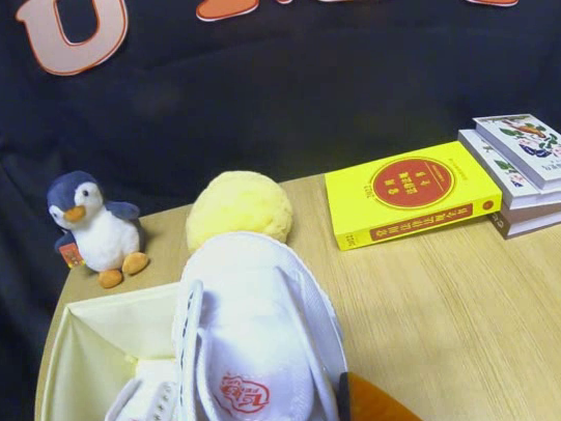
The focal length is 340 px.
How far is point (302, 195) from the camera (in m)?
0.64
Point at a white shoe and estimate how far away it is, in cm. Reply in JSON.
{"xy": [258, 336], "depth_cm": 13.4}
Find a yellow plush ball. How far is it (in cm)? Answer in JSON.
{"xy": [240, 204], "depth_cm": 44.5}
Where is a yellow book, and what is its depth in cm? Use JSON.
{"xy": [415, 191], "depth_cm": 51.7}
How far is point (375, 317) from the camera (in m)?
0.42
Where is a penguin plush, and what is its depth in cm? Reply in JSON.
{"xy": [101, 222], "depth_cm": 47.1}
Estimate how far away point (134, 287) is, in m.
0.50
